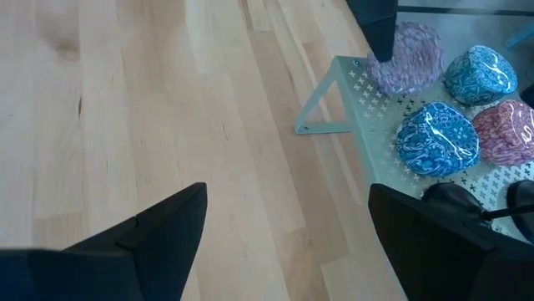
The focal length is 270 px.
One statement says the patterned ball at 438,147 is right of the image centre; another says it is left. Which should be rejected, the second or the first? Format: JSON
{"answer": "the second"}
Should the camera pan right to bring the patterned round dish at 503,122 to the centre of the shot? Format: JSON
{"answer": "yes"}
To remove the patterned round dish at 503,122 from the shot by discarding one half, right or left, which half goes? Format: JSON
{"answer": "right"}
